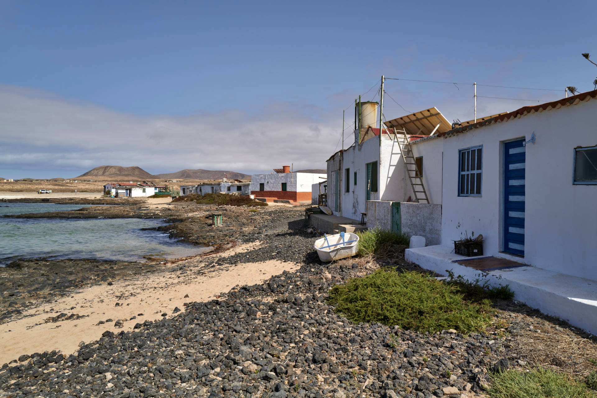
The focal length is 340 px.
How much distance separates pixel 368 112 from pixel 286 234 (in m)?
7.52

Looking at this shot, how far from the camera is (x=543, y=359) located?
3879mm

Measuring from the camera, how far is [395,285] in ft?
20.9

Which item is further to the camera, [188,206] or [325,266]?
[188,206]

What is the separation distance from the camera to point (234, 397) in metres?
3.71

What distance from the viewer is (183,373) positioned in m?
4.27

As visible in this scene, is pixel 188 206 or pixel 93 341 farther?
pixel 188 206

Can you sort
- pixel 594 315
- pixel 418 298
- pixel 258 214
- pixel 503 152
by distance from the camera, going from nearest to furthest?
1. pixel 594 315
2. pixel 418 298
3. pixel 503 152
4. pixel 258 214

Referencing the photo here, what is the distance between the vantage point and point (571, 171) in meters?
5.49

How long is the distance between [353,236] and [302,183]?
1228 inches

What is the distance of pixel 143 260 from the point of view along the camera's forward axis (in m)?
14.8

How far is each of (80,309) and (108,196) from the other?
7809cm

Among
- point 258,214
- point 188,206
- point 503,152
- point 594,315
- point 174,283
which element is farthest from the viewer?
point 188,206

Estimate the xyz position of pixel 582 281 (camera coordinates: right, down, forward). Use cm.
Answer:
(437, 127, 519)

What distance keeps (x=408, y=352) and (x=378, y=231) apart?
6.25 m

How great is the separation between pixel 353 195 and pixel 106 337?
38.8ft

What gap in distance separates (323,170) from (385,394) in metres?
48.9

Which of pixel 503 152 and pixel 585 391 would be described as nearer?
pixel 585 391

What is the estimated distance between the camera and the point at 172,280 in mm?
10438

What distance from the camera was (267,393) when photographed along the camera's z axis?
376cm

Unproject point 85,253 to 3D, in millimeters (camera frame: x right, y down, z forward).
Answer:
(-10727, 2727, 16969)

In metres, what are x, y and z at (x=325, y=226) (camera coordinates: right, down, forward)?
(1.27, 1.32, 15.86)

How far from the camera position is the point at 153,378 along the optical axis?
4262mm
